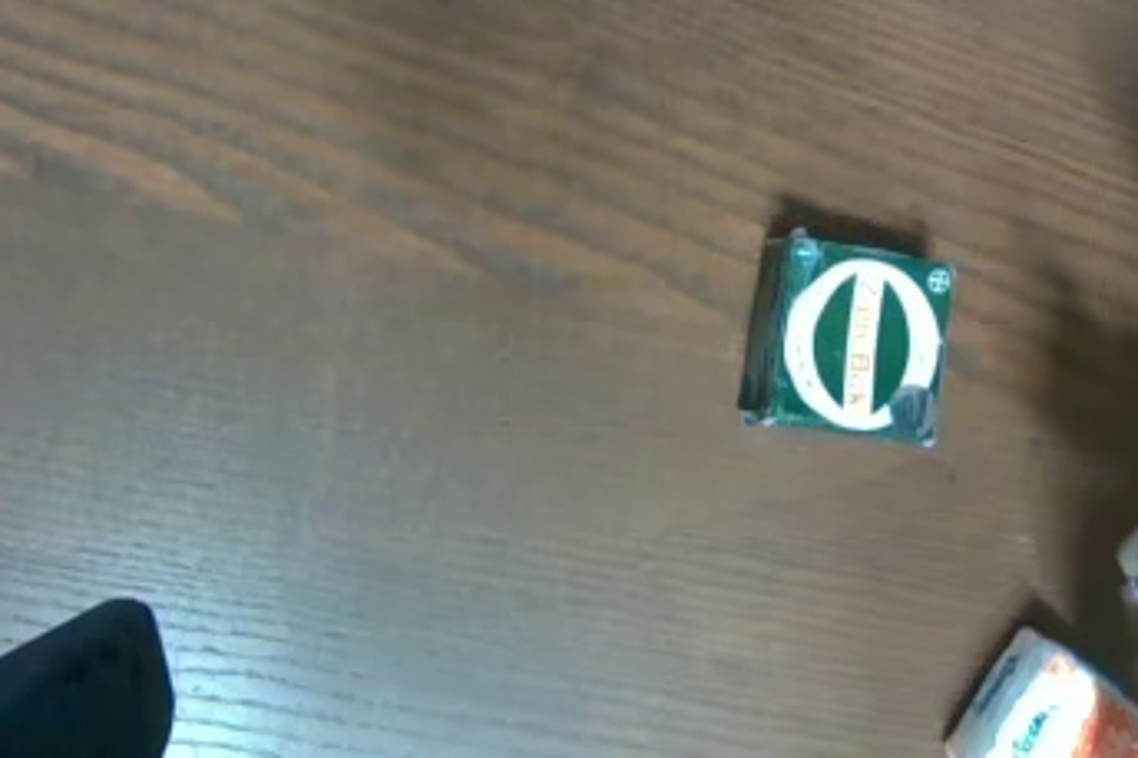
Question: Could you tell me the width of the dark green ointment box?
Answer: around 2.6 in

